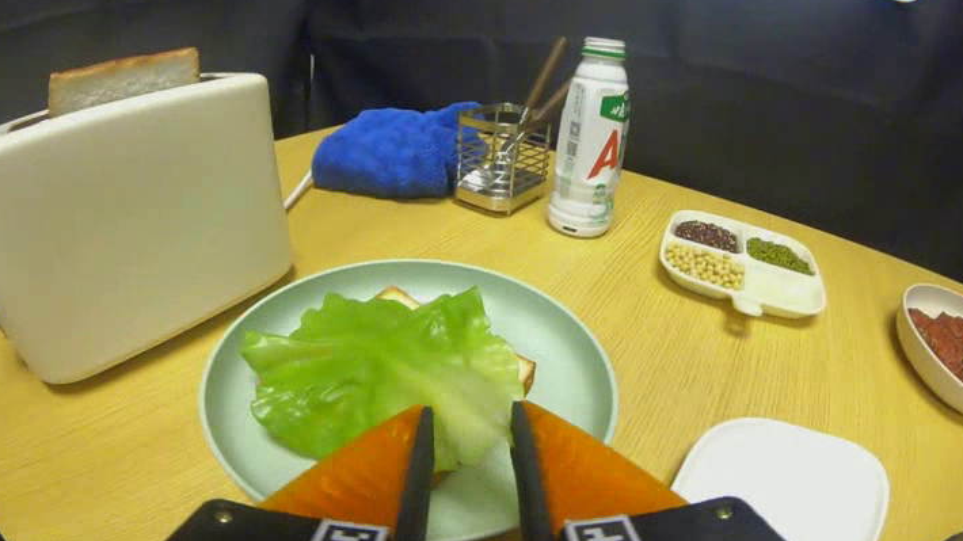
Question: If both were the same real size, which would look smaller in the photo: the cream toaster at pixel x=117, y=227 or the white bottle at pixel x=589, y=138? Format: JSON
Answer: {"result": "the white bottle"}

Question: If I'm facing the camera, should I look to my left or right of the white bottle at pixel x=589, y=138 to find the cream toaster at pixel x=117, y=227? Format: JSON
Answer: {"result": "right"}

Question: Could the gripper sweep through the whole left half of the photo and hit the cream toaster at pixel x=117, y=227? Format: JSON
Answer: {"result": "yes"}

